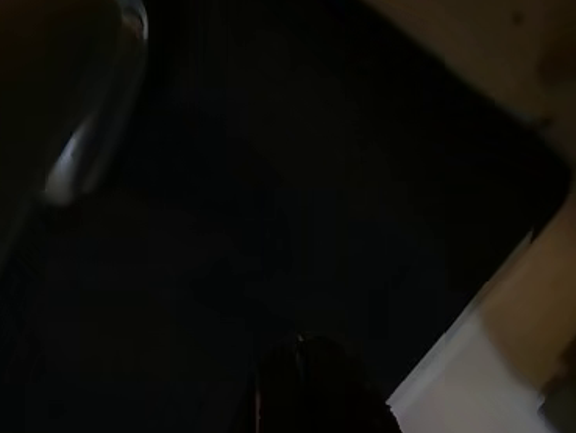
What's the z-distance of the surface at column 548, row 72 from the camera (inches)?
23.2 inches
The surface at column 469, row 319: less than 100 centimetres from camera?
Yep
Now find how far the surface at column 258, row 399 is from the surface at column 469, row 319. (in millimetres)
588 millimetres
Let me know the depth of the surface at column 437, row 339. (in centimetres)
63.6 centimetres
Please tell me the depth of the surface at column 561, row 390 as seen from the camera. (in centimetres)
62.7 centimetres
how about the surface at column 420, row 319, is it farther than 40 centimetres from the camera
Yep
